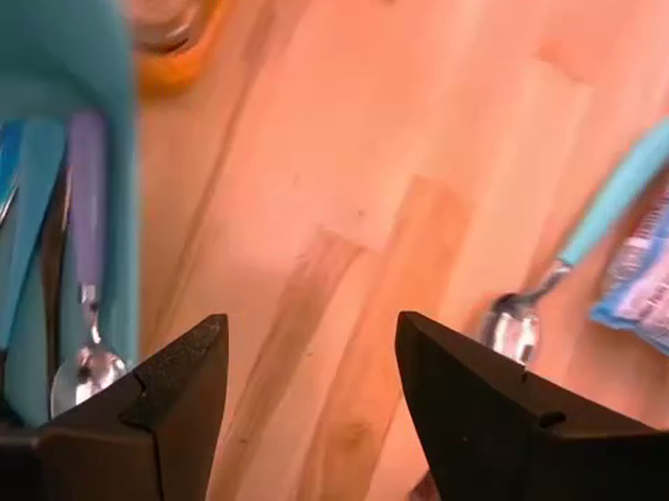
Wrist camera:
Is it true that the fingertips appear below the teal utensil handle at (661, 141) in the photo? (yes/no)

yes

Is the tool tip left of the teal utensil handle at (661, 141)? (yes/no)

yes

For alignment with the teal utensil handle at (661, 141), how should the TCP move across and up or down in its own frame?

8 in to the right, then 1 in up

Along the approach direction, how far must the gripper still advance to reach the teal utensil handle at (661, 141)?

7 in

